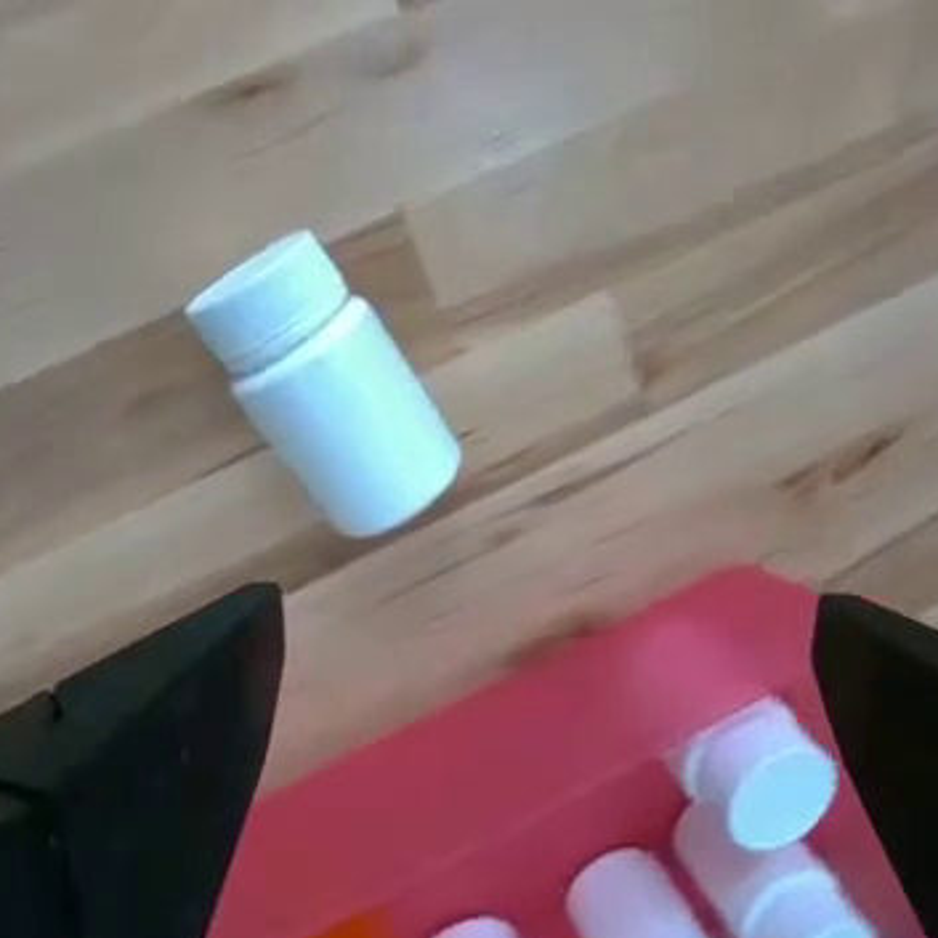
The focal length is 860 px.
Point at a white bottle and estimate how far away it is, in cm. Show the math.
Position in the image: (328, 389)
Endpoints: (261, 432), (397, 345)
Span in the image = √((397 - 261)² + (432 - 345)²) = 161 px
True span ≈ 3.9 cm
Distance from the camera = focal length · true span / span in the image = 860 · 3.9 / 161 = 20.8 cm
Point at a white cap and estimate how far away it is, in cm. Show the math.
Position in the image: (753, 769)
Endpoints: (720, 810), (805, 735)
Span in the image = √((805 - 720)² + (810 - 735)²) = 113 px
True span ≈ 3.3 cm
Distance from the camera = focal length · true span / span in the image = 860 · 3.3 / 113 = 25.1 cm
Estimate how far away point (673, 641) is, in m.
0.27
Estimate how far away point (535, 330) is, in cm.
25.2
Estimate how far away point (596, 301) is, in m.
0.26
